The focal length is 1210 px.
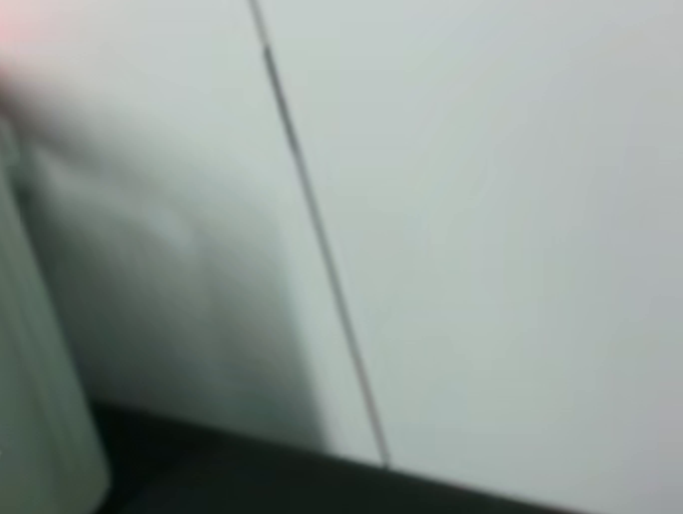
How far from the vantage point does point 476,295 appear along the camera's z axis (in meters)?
0.493

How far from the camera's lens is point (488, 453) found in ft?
1.760

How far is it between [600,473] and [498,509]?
2.95 inches

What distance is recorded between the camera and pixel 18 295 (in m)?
0.459

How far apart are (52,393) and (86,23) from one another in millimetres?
172

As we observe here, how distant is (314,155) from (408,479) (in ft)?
0.455

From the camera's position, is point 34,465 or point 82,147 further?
point 82,147

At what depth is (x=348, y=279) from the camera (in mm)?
532

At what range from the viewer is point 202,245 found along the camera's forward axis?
0.575 metres

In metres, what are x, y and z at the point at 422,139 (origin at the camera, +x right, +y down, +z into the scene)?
(0.031, -0.045, 0.471)

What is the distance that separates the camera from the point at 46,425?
1.565ft

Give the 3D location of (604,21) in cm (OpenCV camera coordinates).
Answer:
(8.5, -7.6, 40.4)

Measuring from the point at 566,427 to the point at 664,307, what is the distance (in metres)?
0.081

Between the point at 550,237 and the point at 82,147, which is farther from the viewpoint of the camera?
the point at 82,147

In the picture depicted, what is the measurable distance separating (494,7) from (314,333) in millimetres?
193

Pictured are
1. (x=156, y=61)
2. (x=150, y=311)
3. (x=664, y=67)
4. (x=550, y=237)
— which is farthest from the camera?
(x=150, y=311)

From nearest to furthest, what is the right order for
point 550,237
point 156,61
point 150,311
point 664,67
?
point 664,67, point 550,237, point 156,61, point 150,311

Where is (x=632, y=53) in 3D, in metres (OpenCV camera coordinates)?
(0.094, -0.066, 0.404)

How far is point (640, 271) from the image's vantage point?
443 millimetres

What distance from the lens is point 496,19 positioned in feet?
1.399

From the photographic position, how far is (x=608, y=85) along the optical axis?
0.415 m

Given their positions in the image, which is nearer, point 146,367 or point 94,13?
point 94,13

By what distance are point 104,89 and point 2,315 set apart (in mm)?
145
